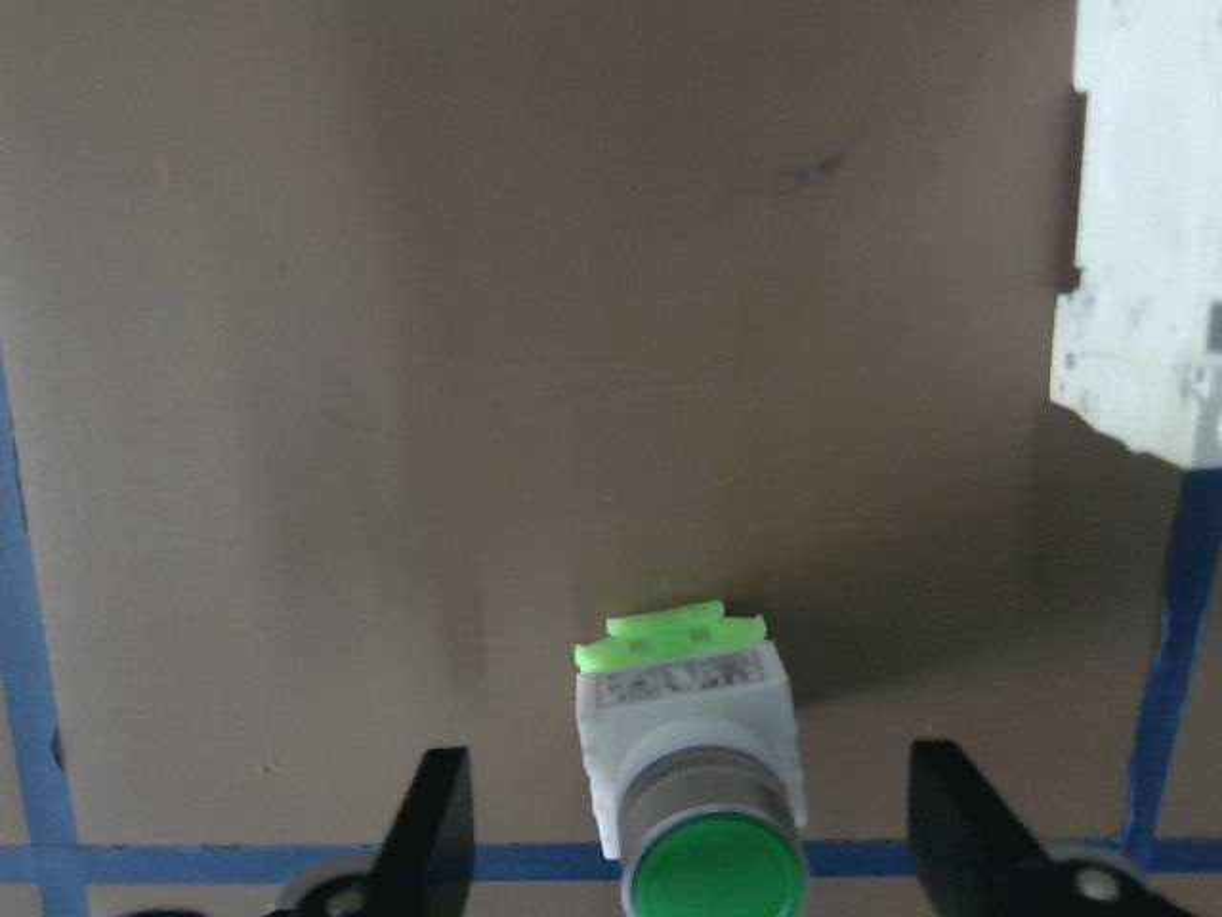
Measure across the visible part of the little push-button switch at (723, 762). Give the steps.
Physical span ≈ 3.6 cm
Edges: (589, 782), (797, 752)
Span in pixels = √((797 − 589)² + (782 − 752)²) = 210 px
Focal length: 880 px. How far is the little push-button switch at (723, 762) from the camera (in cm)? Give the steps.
Distance = focal length × physical span / span in pixels = 880 × 3.6 / 210 = 15.1 cm
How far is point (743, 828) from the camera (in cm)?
12.2
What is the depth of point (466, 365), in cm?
16.8
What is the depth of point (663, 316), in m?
0.167
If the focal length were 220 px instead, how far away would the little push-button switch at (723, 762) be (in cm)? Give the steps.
Distance = focal length × physical span / span in pixels = 220 × 3.6 / 210 = 3.8 cm
